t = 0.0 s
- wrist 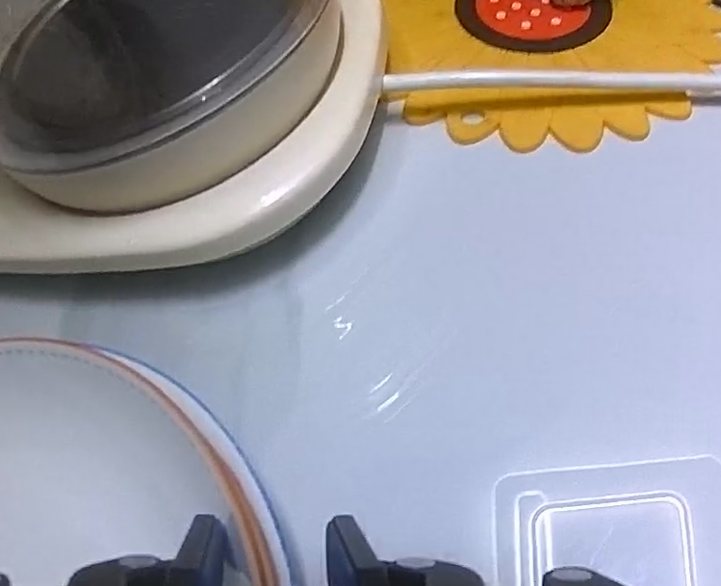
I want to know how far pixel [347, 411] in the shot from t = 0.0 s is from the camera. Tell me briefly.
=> About 0.221 meters.
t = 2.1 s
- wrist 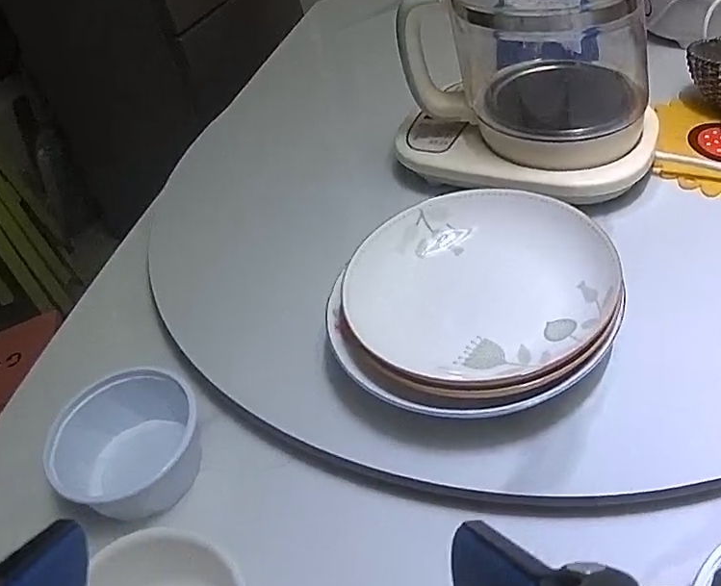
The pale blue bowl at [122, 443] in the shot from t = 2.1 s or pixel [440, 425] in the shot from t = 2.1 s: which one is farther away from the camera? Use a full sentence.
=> The farther one is the pale blue bowl at [122, 443] in the shot from t = 2.1 s.
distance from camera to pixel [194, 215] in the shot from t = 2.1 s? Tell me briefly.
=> Roughly 0.696 meters from the viewpoint.
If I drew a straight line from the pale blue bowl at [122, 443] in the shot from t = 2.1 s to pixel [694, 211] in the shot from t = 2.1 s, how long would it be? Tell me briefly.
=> It comes to 0.490 meters.
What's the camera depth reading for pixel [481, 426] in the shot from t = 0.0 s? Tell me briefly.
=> 0.209 meters.
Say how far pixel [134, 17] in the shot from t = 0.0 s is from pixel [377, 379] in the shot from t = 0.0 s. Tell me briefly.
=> They're about 0.132 meters apart.
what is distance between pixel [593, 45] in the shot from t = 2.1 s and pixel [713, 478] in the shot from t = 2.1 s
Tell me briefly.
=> Close to 0.306 meters.
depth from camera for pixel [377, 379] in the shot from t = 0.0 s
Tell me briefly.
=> Depth: 0.224 meters.
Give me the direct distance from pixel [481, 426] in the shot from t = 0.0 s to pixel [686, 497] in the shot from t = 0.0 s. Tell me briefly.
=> Somewhere around 0.066 meters.
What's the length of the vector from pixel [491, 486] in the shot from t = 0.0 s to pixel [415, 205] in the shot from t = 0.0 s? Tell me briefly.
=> Estimated: 0.106 meters.
